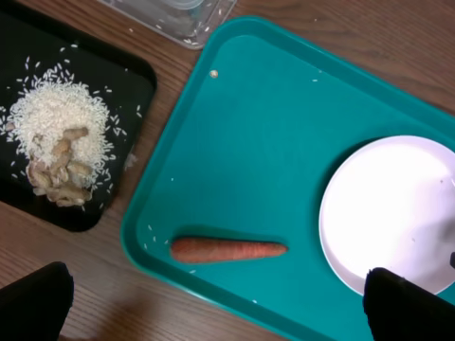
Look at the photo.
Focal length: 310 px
Query: To push the round white plate seen at 402,211 off the farther of the photo's left and right edges, which side of it do I poke, left or right?
Result: Right.
Query: Pushed sideways the long way to the frame's border, which border does the round white plate seen at 402,211 hit, right or left?
Result: Left.
